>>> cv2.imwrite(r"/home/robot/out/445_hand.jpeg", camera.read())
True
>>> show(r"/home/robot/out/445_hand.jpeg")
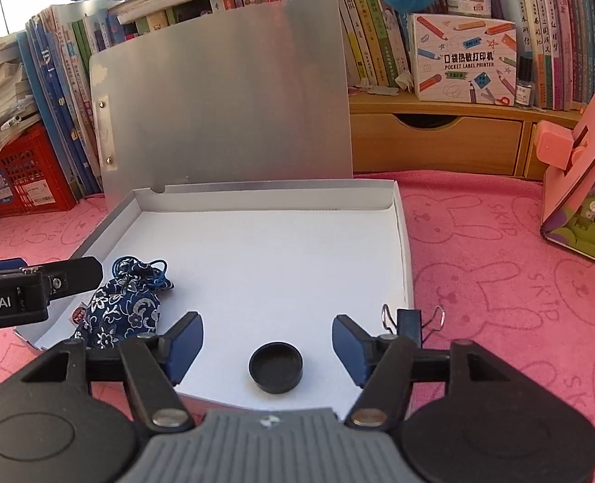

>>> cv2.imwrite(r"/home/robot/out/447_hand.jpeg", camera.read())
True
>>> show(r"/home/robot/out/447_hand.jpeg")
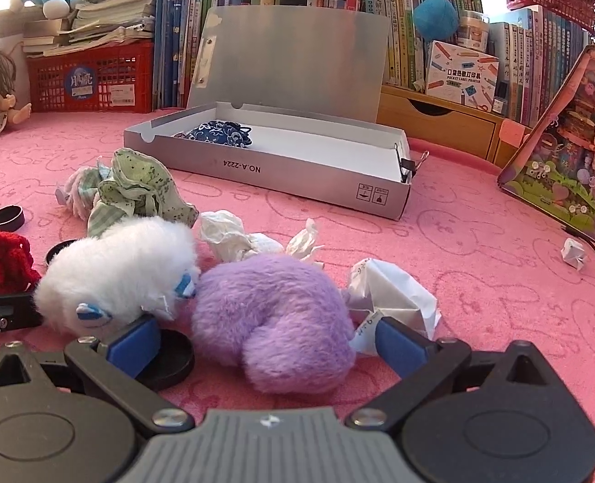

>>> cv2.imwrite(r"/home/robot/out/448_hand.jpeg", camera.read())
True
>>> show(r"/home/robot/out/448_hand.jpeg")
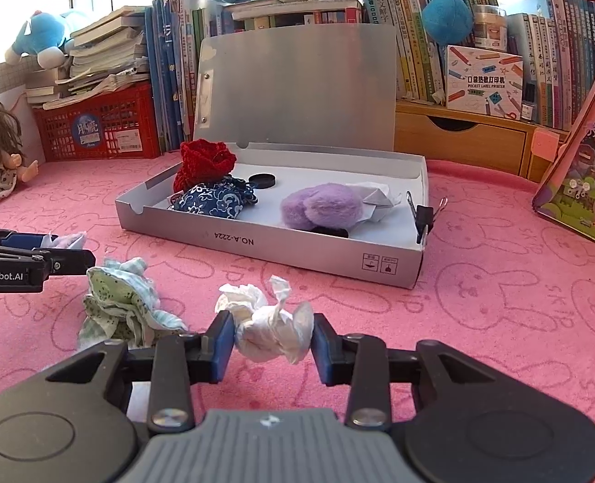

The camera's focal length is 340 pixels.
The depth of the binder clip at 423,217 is 27 cm.
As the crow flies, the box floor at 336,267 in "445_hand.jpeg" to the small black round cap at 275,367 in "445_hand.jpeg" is 10 cm.
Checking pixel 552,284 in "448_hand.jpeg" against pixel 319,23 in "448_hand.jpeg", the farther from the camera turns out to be pixel 319,23 in "448_hand.jpeg".
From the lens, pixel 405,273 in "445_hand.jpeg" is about 22 cm away.
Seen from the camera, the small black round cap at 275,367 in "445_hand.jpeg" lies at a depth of 20 cm.
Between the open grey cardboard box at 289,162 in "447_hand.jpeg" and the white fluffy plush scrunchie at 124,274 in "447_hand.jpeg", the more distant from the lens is the open grey cardboard box.
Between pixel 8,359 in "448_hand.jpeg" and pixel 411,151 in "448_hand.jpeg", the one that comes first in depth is pixel 8,359 in "448_hand.jpeg".
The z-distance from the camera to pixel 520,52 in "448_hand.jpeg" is 36 cm.
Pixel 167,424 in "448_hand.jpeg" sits 5 cm from the camera.
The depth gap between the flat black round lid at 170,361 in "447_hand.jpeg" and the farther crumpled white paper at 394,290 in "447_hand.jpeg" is 2 cm.
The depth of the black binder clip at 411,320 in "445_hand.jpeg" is 19 cm.
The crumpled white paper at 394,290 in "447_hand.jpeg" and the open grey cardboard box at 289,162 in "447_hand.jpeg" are 17 cm apart.
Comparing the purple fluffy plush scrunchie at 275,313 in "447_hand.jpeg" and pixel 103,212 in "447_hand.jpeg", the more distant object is pixel 103,212 in "447_hand.jpeg".
